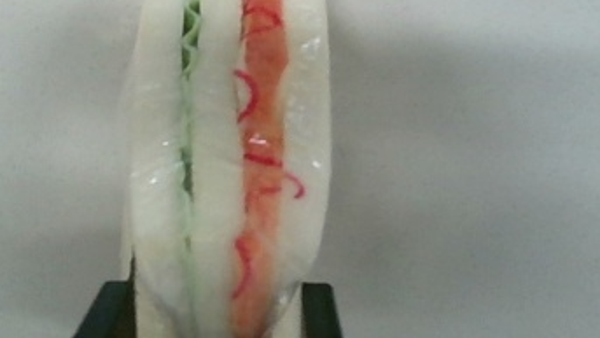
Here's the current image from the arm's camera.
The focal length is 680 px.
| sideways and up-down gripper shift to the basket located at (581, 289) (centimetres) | Not visible. |
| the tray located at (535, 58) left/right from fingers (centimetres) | No tray in view. |
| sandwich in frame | Yes. |
